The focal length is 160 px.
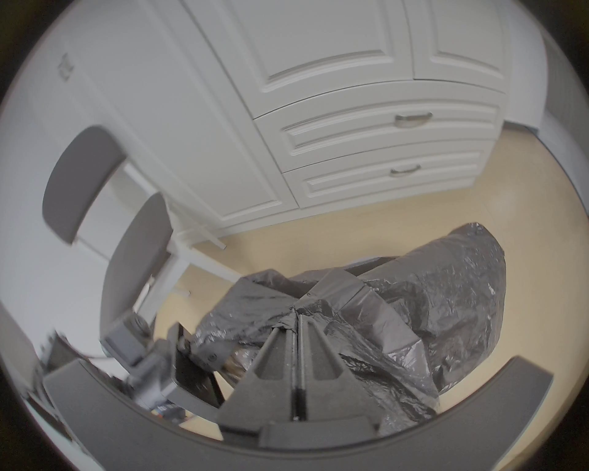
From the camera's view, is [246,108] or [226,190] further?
[226,190]

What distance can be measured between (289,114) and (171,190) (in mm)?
510

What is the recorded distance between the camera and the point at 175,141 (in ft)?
1.14

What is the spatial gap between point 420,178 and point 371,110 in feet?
1.08

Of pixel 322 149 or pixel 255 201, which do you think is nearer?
pixel 322 149

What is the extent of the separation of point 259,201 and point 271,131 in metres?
0.28

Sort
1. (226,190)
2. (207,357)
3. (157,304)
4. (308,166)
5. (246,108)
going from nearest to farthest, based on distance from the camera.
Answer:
1. (207,357)
2. (157,304)
3. (246,108)
4. (308,166)
5. (226,190)

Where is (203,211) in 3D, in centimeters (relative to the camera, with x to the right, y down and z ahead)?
(-39.3, -10.5, 62.8)

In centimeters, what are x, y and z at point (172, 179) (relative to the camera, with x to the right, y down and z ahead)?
(-43.4, -20.2, 46.2)

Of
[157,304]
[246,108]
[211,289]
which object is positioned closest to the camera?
[157,304]

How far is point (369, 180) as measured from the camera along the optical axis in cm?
49.7

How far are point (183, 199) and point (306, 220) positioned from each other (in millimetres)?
524

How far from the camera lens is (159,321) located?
71.0 centimetres

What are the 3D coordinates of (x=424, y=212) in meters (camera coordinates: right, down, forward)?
(0.504, -0.092, 0.506)

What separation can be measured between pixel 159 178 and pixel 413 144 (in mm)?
843

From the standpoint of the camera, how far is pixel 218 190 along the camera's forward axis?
0.53 meters

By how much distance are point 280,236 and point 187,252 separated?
437 millimetres

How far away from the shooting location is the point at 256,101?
29.0cm

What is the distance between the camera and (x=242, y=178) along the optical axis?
1.608 ft

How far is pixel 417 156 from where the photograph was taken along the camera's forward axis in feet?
1.28

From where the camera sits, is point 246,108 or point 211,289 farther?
point 211,289

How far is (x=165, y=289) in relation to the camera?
26.7cm

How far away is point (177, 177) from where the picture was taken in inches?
18.09
